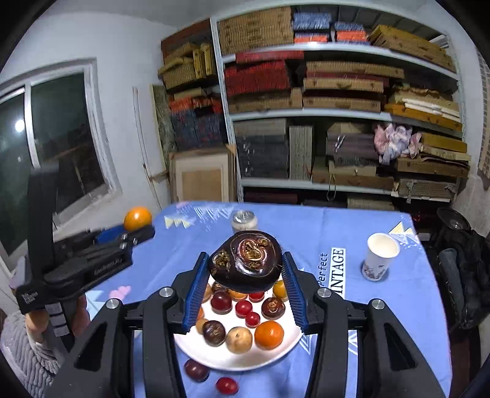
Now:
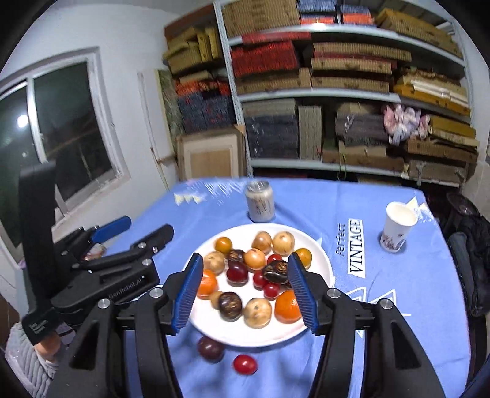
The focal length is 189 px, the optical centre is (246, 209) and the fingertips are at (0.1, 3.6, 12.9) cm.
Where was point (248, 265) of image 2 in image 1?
[231, 294]
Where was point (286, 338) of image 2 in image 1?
[265, 363]
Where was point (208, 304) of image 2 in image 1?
[194, 330]
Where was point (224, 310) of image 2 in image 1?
[209, 336]
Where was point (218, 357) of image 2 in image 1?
[203, 377]
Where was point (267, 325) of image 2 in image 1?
[248, 351]
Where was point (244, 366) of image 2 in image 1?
[226, 387]
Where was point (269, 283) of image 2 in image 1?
[250, 312]
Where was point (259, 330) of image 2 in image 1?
[241, 356]
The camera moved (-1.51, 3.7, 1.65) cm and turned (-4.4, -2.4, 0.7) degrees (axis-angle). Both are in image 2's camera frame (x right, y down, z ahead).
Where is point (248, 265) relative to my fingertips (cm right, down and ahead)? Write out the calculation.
In image 1: (231, 294)
Lens distortion: too large to triangulate
Depth ≈ 32.4 cm
Right of the camera ≈ 0.3 cm
Down from the camera ≈ 9.9 cm
From the fingertips = (right, down, depth) - fingertips = (0.3, 9.9, 32.4) - (0.1, 3.6, 12.9) = (0.2, 6.3, 19.5) cm
Between the fingers? no
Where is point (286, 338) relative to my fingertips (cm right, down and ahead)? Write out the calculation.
In image 1: (265, 363)
Lens distortion: too large to triangulate
Depth ≈ 19.4 cm
Right of the camera ≈ 5.0 cm
Down from the camera ≈ 16.4 cm
From the fingertips = (right, down, depth) - fingertips = (5.0, 16.4, 19.4) - (0.1, 3.6, 12.9) = (4.9, 12.8, 6.5) cm
Between the fingers? no
